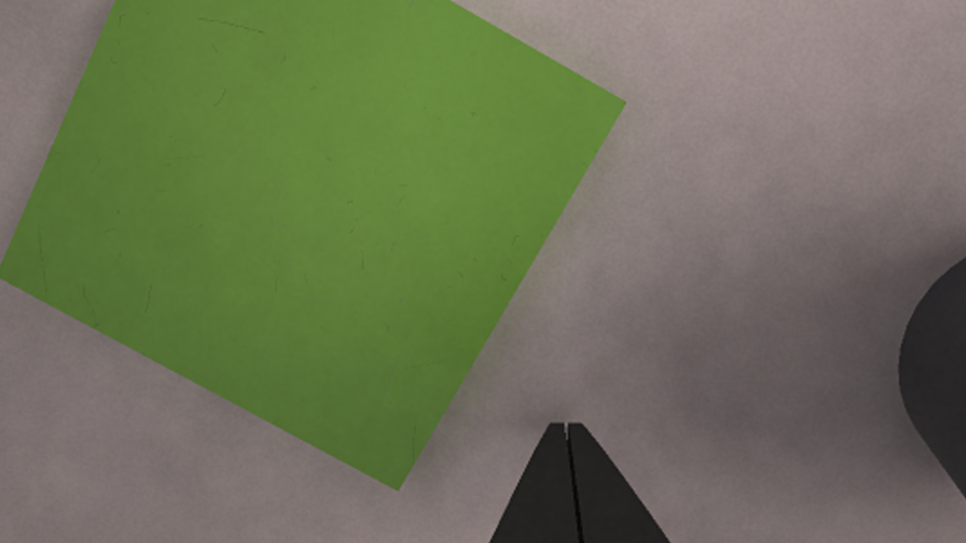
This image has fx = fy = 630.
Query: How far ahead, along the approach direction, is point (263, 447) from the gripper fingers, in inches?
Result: approx. 0.2in
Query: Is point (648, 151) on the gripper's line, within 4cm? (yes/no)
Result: no
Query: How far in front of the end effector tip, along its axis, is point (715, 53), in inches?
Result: approx. 0.3in
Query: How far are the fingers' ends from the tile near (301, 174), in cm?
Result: approx. 8.3cm
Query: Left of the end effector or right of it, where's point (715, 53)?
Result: right
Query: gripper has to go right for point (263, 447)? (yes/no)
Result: no
